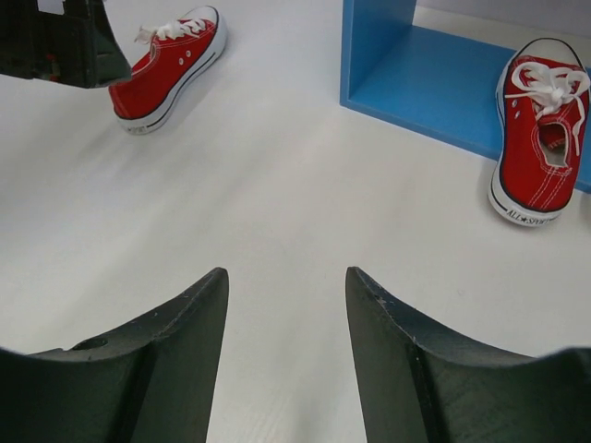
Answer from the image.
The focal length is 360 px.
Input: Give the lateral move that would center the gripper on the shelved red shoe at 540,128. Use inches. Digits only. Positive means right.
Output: 9.4
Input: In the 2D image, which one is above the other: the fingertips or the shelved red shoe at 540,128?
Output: the shelved red shoe at 540,128
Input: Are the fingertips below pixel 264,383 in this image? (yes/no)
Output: no
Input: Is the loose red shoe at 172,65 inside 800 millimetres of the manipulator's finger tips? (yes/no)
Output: yes
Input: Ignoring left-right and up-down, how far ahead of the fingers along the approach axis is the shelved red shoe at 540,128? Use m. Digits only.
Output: 0.209
